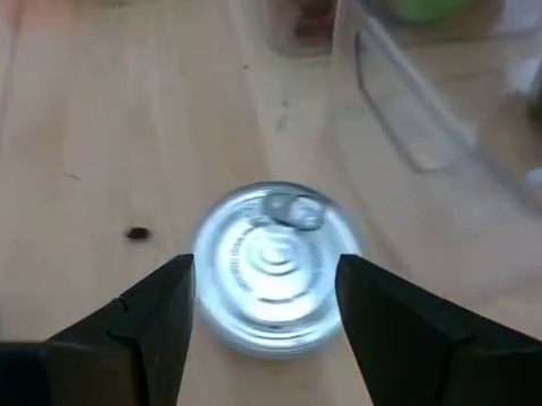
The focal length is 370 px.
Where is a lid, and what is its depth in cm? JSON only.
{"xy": [278, 265], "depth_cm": 16.5}
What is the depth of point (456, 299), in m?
0.188
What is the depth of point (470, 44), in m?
0.282
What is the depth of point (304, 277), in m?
0.162
